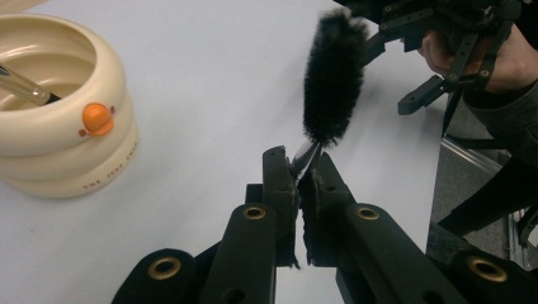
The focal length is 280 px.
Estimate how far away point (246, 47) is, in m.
0.363
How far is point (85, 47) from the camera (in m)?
0.190
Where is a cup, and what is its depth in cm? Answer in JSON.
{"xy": [64, 127], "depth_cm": 15.1}
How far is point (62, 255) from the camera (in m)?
0.196
